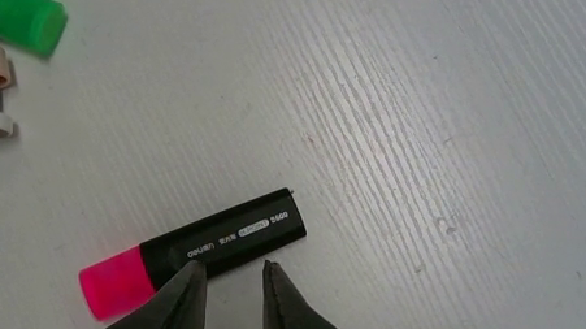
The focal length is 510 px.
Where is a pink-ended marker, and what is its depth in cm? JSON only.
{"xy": [226, 239], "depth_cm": 22.6}
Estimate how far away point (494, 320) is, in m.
0.225
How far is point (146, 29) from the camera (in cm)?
25.0
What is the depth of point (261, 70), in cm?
24.2
